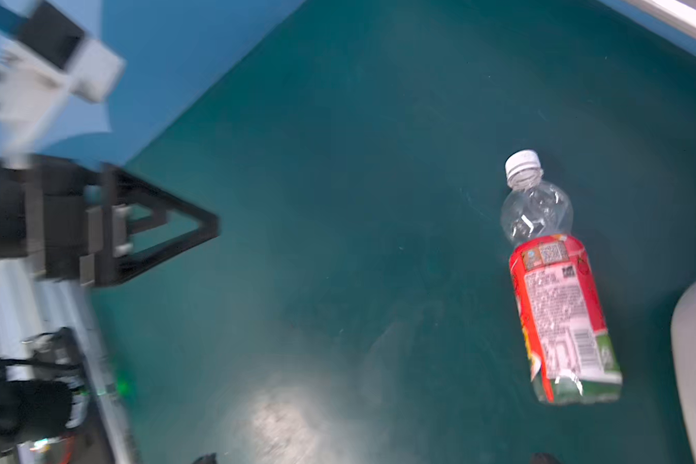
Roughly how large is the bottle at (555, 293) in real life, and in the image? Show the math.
True span ≈ 20.9 cm
Opposite edges: (522, 151), (582, 402)
Apparent span = √((582 − 522)² + (402 − 151)²) = 258 px
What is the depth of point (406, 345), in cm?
35.0
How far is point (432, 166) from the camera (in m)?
0.398
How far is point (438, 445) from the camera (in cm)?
31.9
